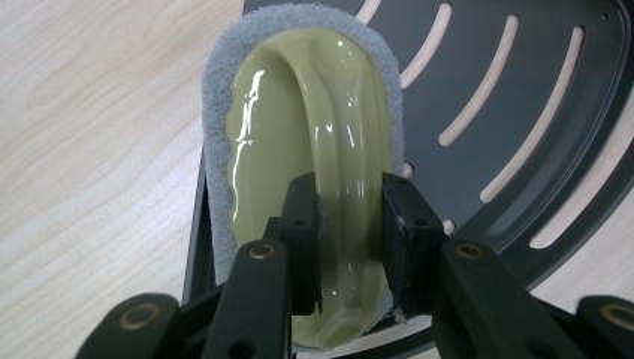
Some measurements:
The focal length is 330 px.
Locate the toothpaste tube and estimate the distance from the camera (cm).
toothpaste tube not found
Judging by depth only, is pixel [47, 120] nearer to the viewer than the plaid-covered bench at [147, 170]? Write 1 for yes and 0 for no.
not visible
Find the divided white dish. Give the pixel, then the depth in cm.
not in view
Could you check if the rack at [509, 96] is closer to the camera than 10 cm? Write 1 for yes and 0 for no.
0
